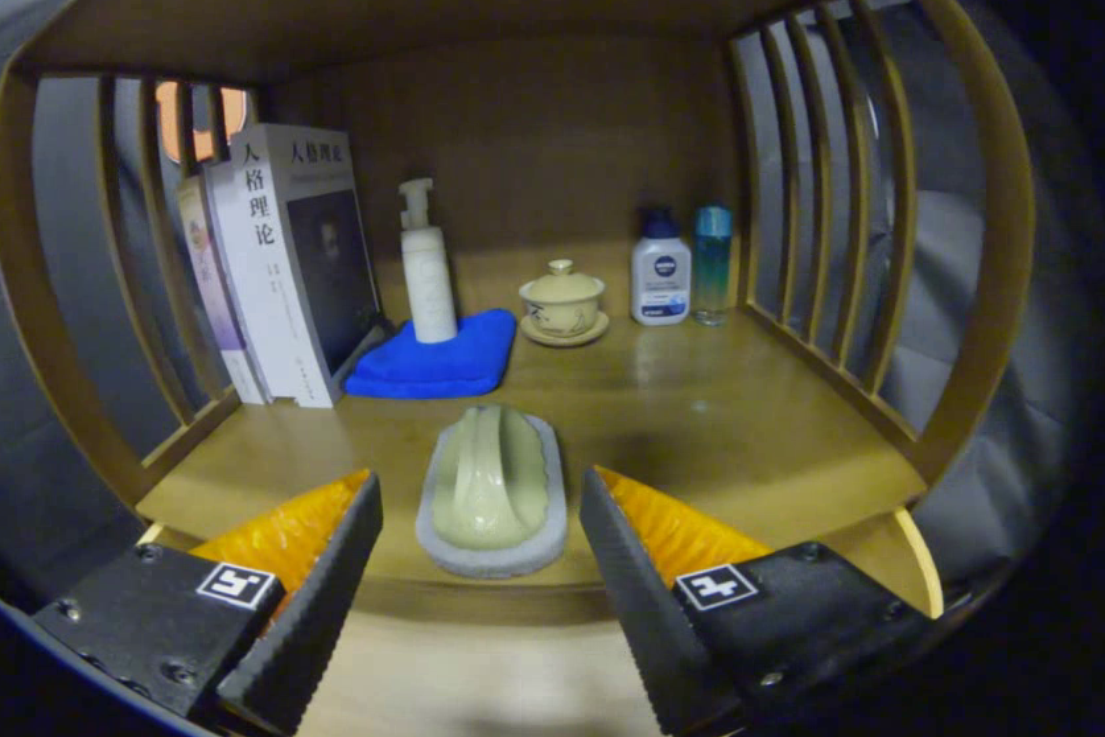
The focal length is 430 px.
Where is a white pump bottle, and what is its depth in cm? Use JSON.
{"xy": [423, 237], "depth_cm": 40.7}
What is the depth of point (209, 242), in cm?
28.5
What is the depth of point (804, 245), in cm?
28.8
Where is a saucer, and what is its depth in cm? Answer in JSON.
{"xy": [593, 333], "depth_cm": 39.3}
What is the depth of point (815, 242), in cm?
26.1
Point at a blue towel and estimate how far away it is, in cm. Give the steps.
Location: (453, 369)
Edges: (353, 371), (510, 348)
Span in pixels = √((510 − 353)² + (371 − 348)²) = 159 px
Actual span ≈ 14.2 cm
Depth = focal length × actual span ÷ span in pixels = 430 × 14.2 ÷ 159 = 38.4 cm
